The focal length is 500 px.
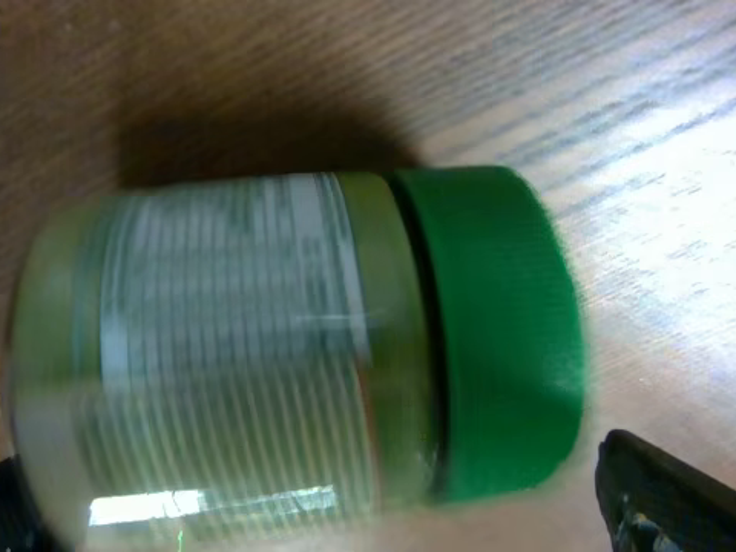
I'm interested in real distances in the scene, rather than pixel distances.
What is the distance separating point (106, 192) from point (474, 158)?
0.285ft

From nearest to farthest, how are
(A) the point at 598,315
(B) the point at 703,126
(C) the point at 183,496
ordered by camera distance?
(C) the point at 183,496
(B) the point at 703,126
(A) the point at 598,315

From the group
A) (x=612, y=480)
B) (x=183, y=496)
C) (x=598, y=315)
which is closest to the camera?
(x=183, y=496)

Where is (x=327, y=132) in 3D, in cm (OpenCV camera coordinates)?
(-0.9, -3.3, 11.3)

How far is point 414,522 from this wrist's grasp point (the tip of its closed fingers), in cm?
11.8

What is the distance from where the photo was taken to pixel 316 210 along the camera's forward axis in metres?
0.080

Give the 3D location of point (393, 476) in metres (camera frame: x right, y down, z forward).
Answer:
(0.004, 0.030, 0.074)

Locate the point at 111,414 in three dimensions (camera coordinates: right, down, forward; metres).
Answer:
(-0.034, 0.019, 0.065)

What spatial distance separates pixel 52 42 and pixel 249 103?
0.039 m

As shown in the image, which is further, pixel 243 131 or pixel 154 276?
pixel 243 131

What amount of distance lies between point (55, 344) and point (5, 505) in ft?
0.085

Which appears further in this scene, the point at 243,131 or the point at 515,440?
the point at 243,131

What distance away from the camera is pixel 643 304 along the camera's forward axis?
15.7 cm

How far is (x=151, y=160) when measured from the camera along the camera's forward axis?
10.8 cm

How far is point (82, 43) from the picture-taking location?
0.095 meters

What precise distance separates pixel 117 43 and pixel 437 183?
7.0 cm

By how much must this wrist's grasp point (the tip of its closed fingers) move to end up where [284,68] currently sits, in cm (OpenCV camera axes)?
(-1.2, -7.9, 1.0)

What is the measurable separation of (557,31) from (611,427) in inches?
5.48

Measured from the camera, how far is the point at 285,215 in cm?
7.9

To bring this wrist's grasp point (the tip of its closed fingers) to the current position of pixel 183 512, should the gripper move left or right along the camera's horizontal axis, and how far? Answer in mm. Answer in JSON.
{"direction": "left", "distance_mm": 21}

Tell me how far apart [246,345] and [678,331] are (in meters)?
0.153

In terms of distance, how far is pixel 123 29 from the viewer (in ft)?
0.312

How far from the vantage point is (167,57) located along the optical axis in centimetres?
9.9

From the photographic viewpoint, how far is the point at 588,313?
0.155m

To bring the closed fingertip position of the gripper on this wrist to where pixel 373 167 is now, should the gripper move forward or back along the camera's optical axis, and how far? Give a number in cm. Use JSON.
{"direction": "forward", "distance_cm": 2.4}

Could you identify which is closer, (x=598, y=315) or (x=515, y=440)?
(x=515, y=440)

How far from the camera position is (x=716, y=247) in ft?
0.494
